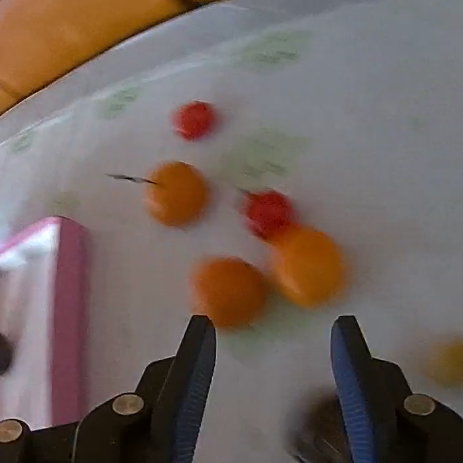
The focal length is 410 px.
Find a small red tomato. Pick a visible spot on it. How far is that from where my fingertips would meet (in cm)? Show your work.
Where the fingertips would meet: pixel (276, 329), depth: about 12.9 cm
Small red tomato: pixel (193, 120), depth: about 27.3 cm
Forward = object depth - fingertip depth = 27.3 - 12.9 = 14.4 cm
Right of the fingertips: about -5.6 cm
Down from the fingertips: about -10.3 cm
Total distance = sqrt(forward^2 + right^2 + down^2) = sqrt(14.4^2 + (-5.6)^2 + (-10.3)^2) = 18.6 cm
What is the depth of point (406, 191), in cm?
19.9
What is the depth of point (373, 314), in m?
0.184
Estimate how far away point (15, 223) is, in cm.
38.4
